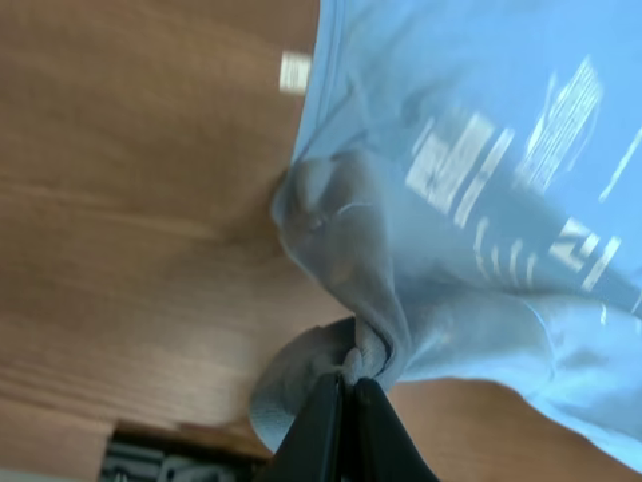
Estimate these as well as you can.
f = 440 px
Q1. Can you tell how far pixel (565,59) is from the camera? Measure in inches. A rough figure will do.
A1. 15 in.

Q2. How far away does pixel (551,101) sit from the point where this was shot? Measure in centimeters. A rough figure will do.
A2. 38 cm.

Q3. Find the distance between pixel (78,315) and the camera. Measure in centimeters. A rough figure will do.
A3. 39 cm.

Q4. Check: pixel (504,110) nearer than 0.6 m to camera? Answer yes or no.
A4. Yes.

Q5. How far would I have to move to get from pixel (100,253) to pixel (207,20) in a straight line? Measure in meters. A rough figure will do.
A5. 0.21 m.

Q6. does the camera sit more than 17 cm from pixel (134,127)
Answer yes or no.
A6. Yes.

